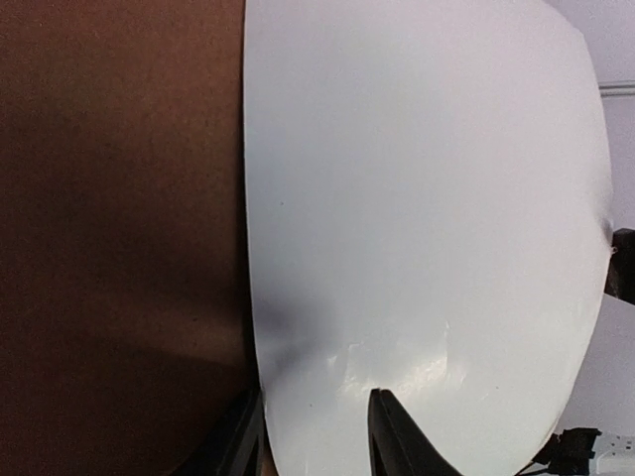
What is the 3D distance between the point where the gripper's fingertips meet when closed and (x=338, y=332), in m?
0.03

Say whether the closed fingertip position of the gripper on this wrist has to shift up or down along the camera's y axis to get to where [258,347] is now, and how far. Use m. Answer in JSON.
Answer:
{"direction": "up", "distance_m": 0.018}

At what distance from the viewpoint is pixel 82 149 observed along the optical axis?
0.06 meters

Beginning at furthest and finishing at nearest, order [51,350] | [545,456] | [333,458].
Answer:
[545,456] → [333,458] → [51,350]

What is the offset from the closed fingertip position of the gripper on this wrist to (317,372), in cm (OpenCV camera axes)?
(0.1, -0.4, 1.6)

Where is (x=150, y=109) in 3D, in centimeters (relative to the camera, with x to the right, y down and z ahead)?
(-4.0, -3.0, 7.2)

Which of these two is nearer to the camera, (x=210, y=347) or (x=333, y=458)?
(x=210, y=347)

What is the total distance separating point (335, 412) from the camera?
0.12 metres

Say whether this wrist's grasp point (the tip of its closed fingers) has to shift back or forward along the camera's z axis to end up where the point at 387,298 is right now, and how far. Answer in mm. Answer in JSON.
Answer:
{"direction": "forward", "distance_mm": 32}

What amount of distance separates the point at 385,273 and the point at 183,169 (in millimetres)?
80

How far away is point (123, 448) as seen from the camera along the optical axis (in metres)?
0.07

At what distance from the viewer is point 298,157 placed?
0.325ft

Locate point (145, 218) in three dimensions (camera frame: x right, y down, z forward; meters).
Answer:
(-0.040, -0.004, 0.073)

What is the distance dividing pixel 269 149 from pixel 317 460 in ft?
0.39

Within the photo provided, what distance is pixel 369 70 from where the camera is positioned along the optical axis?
114 mm

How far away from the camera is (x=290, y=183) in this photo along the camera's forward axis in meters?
0.10

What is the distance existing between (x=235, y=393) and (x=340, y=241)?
5.9 cm

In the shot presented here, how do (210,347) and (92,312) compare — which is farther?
(210,347)

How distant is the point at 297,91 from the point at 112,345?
87 millimetres

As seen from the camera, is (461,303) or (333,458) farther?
(461,303)

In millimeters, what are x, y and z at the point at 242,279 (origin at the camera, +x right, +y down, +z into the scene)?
(-20, 13, 92)

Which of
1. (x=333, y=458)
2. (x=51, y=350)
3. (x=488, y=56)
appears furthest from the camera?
(x=488, y=56)

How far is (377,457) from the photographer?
8.1 cm

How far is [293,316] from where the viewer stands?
0.10 metres

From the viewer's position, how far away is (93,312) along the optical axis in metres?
0.07

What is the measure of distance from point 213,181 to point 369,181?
5.5cm

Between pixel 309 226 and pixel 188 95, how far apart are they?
0.05 m
